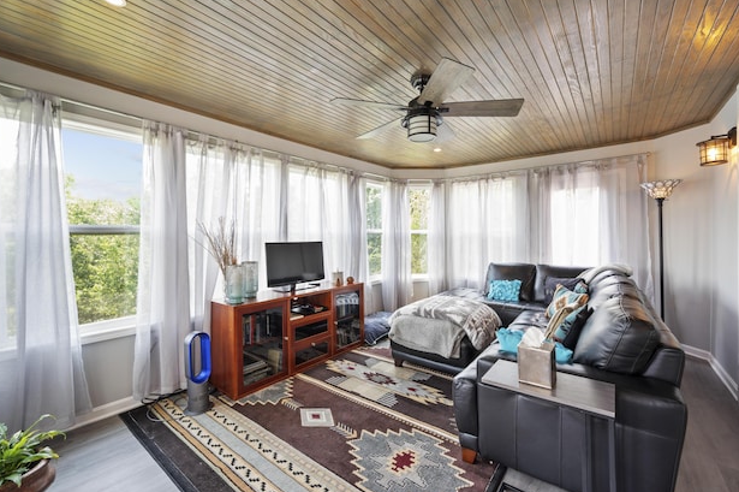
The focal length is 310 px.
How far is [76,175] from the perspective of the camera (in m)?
2.41

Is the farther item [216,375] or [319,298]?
[319,298]

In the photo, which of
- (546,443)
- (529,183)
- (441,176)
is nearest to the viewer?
(546,443)

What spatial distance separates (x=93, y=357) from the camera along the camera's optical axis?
2.38 metres

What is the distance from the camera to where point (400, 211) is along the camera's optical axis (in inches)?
212

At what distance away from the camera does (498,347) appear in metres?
2.06

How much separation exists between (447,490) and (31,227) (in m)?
3.04

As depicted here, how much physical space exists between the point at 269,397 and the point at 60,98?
276 centimetres

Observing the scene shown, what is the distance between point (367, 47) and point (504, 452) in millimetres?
2514

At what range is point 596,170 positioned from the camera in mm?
4183

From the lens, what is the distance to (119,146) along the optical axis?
2621 millimetres

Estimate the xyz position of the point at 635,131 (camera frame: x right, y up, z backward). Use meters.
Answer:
(3.17, 1.36, -3.75)

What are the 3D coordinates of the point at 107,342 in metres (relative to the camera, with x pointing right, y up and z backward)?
(-2.07, -0.76, -2.45)

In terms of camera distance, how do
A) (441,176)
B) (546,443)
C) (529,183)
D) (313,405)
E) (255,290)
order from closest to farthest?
(546,443) < (313,405) < (255,290) < (529,183) < (441,176)

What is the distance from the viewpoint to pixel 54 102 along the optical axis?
2150 millimetres

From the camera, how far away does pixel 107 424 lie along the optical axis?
232 cm

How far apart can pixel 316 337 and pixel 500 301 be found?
7.79 ft

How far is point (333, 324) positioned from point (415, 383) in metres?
1.12

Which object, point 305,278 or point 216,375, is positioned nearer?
point 216,375

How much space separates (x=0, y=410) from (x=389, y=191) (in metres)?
4.74

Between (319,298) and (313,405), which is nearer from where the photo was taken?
(313,405)

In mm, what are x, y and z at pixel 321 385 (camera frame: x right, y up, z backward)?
(-445, -1281, -2882)

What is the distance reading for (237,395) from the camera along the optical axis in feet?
8.62
